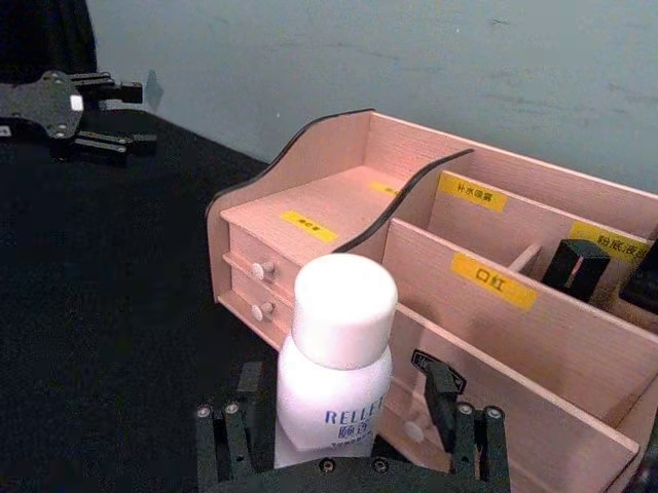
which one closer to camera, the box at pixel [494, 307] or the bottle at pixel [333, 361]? Pretty sure it's the bottle.
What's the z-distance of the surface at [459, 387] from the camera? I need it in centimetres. 20.0 centimetres, roughly.
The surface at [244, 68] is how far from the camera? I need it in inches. Estimated at 23.0 inches.
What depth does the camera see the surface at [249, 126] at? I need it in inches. The surface at [249, 126] sits about 24.6 inches away.
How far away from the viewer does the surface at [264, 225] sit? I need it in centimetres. Its depth is about 28.9 centimetres.
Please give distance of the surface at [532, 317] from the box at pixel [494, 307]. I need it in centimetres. Best guess: 2.1 centimetres.
